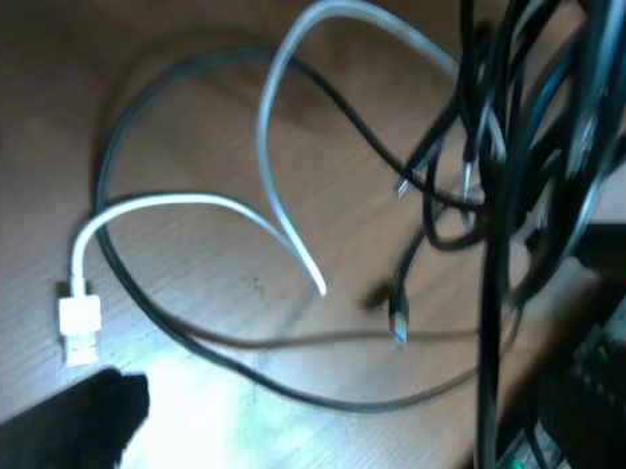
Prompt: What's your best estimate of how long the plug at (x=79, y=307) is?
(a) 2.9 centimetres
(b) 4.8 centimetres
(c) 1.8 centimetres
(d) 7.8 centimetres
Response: (a)

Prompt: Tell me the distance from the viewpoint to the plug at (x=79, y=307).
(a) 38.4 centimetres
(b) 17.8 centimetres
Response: (b)

